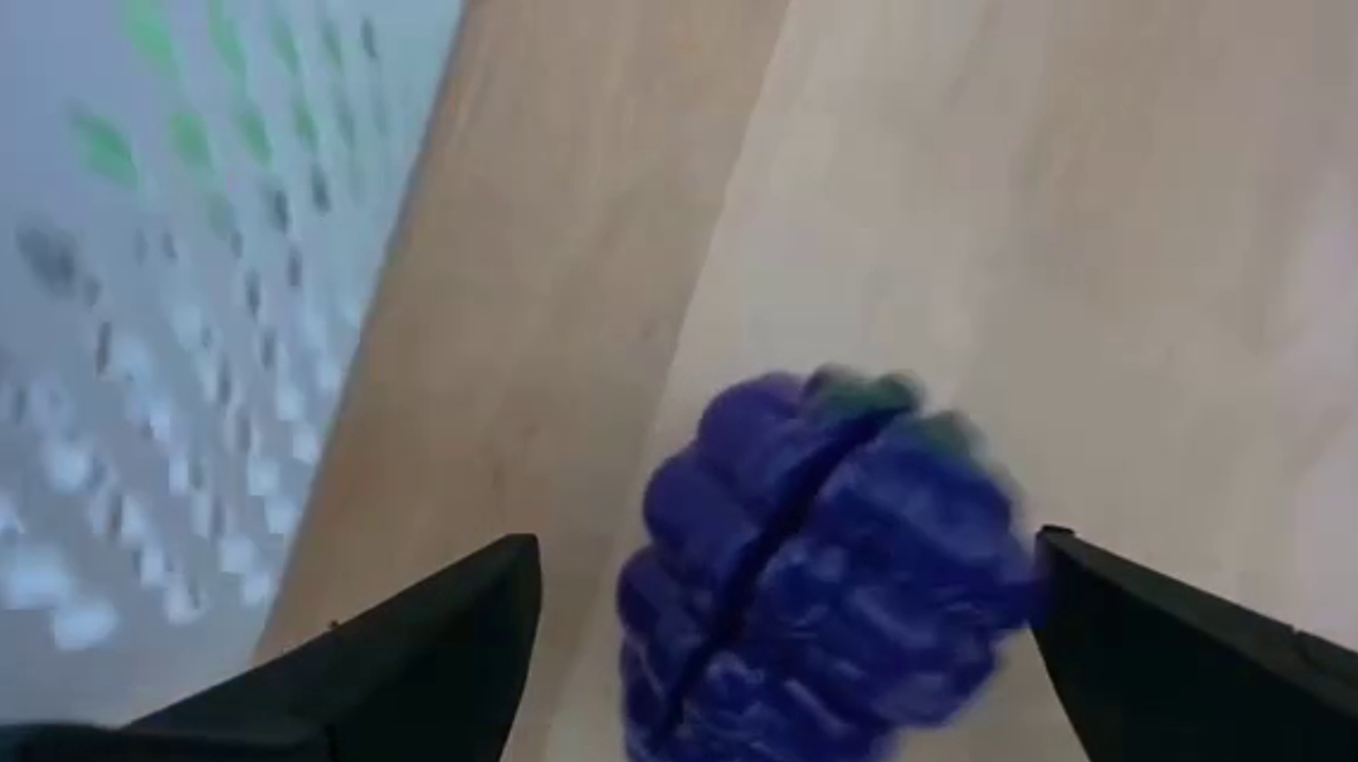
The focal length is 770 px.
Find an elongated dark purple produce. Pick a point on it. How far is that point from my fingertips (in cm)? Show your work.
Where the fingertips would meet: pixel (780, 560), depth ≈ 10.9 cm
Elongated dark purple produce: pixel (827, 586), depth ≈ 8.9 cm
Forward = object depth − fingertip depth = 8.9 − 10.9 = -2.0 cm
Right of the fingertips ≈ 0.4 cm
Down from the fingertips ≈ 0.0 cm
Distance = √(forward² + right² + down²) = √((-2.0)² + 0.4² + 0.0²) = 2.0 cm
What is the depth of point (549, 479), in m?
0.132
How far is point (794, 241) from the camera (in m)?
0.135
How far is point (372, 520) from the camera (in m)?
0.132
